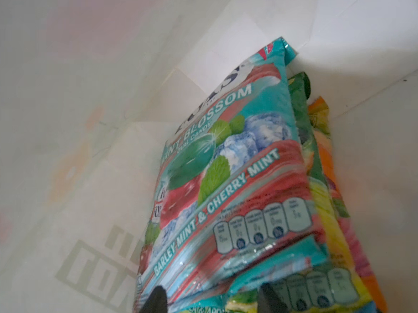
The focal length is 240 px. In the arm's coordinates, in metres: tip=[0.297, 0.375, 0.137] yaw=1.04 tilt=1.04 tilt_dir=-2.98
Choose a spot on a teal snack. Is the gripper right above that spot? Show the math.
Teal snack: at (231, 186)
Going straight down, the gripper lands at: (236, 291)
Offset right in the image ≈ -0.002 m
Offset up in the image ≈ 0.043 m
Image right, in the arm's axes = (cos(yaw), sin(yaw)) = (cos(1.04), sin(1.04)) = (0.506, 0.862)
Image up, in the arm's axes = (-sin(yaw), cos(yaw)) = (-0.862, 0.506)
Move = offset right × image right + offset up × image up = -0.002 × (0.506, 0.862) + 0.043 × (-0.862, 0.506) = (-0.038, 0.020) m
Goal = tip + move = (0.297, 0.375) + (-0.038, 0.020) = (0.259, 0.395) m
Distance to move = √((-0.038)² + 0.020²) = 0.043 m
Lined up (within 0.02 m)? 0.043 ≥ 0.02, so no
